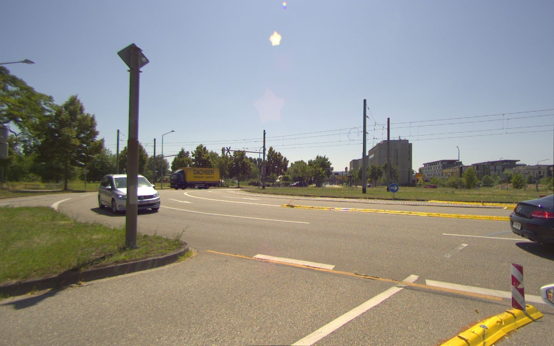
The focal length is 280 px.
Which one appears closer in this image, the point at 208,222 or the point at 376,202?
the point at 208,222

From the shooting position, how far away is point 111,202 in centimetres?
1240

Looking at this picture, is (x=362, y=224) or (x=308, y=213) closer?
(x=362, y=224)

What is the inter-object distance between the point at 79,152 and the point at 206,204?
1197 inches

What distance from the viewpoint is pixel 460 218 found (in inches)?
387

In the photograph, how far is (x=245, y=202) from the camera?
1589cm

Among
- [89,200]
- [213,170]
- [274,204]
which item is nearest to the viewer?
[274,204]

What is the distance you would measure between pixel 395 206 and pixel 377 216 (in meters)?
3.74

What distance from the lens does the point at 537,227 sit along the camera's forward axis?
18.3ft

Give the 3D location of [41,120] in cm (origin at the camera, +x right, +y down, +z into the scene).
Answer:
(-2703, -602, 3230)

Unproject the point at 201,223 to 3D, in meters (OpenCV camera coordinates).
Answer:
(-2.44, 1.46, 8.91)

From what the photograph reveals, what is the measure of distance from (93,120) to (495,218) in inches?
1630

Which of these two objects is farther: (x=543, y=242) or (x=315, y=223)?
(x=315, y=223)

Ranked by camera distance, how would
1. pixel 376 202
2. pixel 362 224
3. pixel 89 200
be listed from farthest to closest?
pixel 89 200 → pixel 376 202 → pixel 362 224

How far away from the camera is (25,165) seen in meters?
68.0

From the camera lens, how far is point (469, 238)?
693cm

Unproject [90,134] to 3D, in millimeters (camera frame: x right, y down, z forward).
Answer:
(-24476, -5092, 36847)

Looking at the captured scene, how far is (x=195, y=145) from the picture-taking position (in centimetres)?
6194

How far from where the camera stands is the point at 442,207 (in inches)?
528

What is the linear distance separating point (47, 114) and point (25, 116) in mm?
2288

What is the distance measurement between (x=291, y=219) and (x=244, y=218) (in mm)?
1692

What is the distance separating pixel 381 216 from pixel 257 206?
563cm

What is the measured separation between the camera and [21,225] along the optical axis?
717 centimetres
